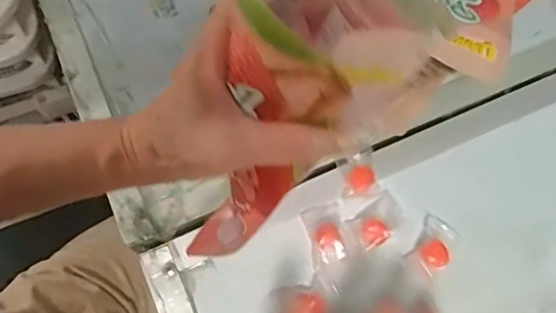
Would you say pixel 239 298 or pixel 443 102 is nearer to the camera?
pixel 239 298

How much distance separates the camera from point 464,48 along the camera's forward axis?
1.312 ft

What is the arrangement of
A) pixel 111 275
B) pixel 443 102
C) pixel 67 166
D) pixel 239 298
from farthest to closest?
pixel 111 275 → pixel 443 102 → pixel 239 298 → pixel 67 166

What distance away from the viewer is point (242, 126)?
243mm

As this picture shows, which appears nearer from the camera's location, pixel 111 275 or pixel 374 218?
pixel 374 218

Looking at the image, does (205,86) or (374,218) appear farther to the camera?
(374,218)

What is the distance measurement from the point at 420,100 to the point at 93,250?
376mm

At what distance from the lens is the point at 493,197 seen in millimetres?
443

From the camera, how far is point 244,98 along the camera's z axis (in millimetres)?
245

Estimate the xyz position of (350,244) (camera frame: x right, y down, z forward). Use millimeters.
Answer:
(57, 69, 409)

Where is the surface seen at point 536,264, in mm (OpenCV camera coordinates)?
(211, 88, 424)

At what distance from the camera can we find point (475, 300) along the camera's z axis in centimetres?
40.7

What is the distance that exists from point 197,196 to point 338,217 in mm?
117

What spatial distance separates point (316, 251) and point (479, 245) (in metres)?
0.14

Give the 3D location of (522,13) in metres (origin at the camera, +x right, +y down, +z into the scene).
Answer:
(0.235, -0.137, 0.501)

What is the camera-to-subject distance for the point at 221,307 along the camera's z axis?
0.40 meters

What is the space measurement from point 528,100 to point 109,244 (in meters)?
0.45

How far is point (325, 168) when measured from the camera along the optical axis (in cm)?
44.0

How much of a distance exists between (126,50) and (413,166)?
0.882 feet

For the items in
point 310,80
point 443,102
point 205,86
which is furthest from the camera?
point 443,102

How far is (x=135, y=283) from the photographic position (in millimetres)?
548

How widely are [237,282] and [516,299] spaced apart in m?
0.22

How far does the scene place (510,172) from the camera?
45.0cm
